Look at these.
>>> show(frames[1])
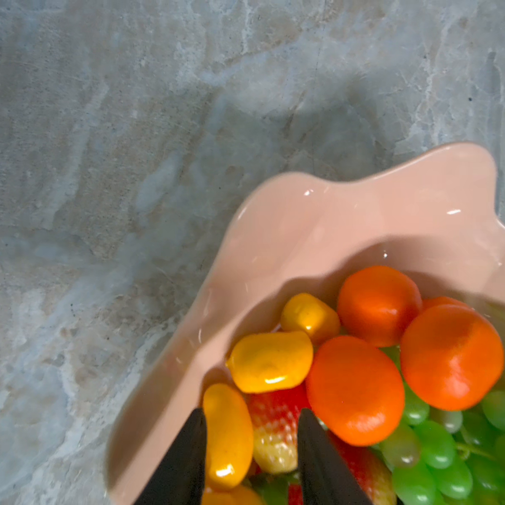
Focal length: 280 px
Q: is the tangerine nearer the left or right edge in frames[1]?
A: Right
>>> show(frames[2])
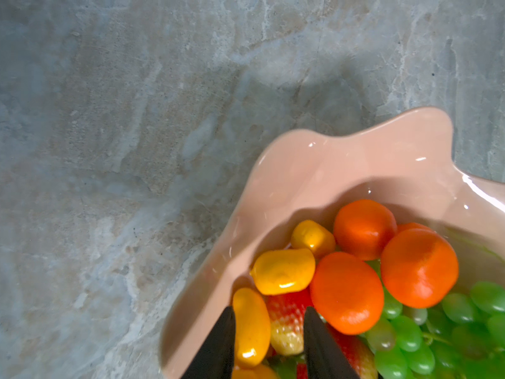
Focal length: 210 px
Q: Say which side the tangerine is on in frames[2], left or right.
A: Right
